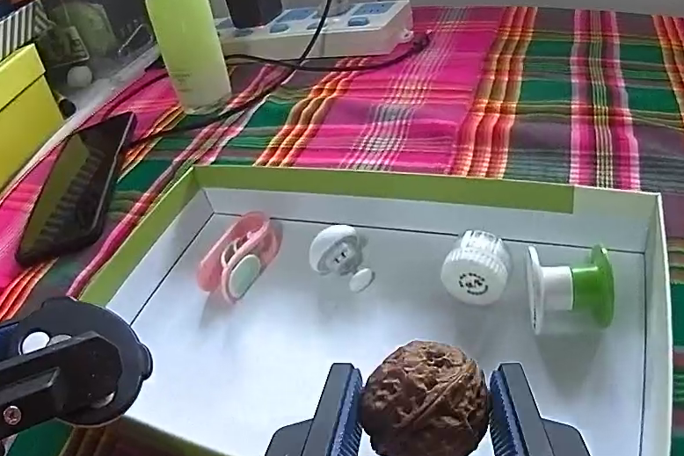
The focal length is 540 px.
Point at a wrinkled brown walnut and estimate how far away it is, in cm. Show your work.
Pixel: (425, 402)
Opposite edges: (382, 454), (472, 359)
Apparent size = sqrt((472 - 382)^2 + (454 - 359)^2) = 131 px
Real size ≈ 2.9 cm
Distance from the camera = focal length * real size / apparent size = 540 * 2.9 / 131 = 12.0 cm
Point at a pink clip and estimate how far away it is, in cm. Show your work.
Pixel: (250, 244)
Opposite edges: (209, 293), (269, 219)
Apparent size = sqrt((269 - 209)^2 + (293 - 219)^2) = 95 px
Real size ≈ 4.7 cm
Distance from the camera = focal length * real size / apparent size = 540 * 4.7 / 95 = 26.7 cm
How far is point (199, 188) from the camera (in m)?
0.289
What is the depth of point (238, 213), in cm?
29.7
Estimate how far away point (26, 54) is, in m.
0.409
